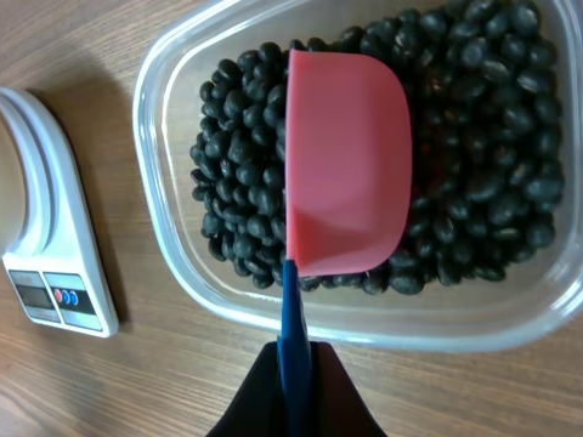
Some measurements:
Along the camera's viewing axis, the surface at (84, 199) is 324 millimeters out.
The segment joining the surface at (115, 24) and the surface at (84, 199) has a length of 139 millimeters.
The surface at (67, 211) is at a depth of 312 millimeters.
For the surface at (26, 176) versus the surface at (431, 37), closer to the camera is the surface at (431, 37).
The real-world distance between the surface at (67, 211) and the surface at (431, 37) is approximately 295 millimeters.
